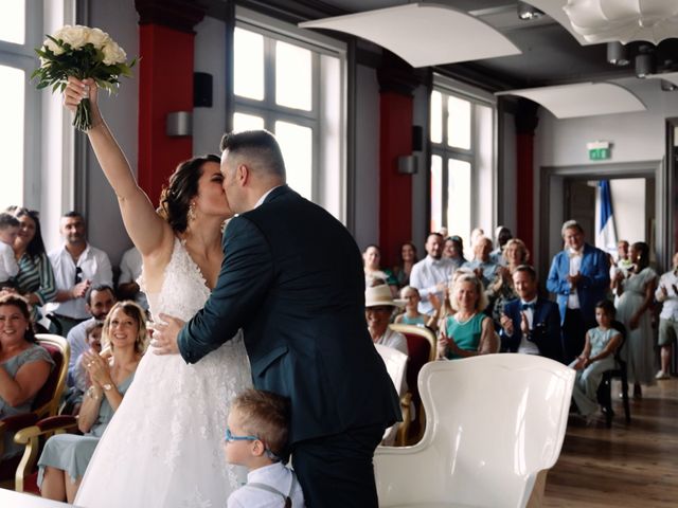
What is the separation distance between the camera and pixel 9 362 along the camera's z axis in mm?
4309

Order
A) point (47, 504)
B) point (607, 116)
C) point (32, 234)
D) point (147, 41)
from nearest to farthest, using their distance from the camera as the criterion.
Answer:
point (47, 504) → point (32, 234) → point (147, 41) → point (607, 116)

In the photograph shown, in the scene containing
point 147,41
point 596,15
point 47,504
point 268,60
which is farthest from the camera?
point 268,60

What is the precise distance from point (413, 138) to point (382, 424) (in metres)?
8.59

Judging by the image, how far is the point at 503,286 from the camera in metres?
7.78

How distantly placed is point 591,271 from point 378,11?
3.32 metres

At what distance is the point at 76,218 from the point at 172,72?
1507mm

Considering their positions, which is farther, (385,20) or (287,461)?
(385,20)

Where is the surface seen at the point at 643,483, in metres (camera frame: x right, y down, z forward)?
(1.78, 1.34, 5.48)

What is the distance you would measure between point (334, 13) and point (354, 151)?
1416 mm

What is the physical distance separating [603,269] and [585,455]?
259 centimetres

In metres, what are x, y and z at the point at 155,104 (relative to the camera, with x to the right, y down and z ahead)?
(-1.41, -1.15, 7.16)

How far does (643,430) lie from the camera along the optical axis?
7.22 meters

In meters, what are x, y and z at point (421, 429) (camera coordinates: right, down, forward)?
(0.45, 0.95, 5.08)

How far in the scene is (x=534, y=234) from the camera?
1360 centimetres

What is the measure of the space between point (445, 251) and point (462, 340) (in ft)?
10.5

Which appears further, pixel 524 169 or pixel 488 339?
pixel 524 169

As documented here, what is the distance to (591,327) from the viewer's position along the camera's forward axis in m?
8.35

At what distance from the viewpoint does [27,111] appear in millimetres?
6758

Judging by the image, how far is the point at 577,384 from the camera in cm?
748

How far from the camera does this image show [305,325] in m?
2.15

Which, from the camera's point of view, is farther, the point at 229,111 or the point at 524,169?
the point at 524,169

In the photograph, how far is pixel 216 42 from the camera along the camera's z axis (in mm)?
7805
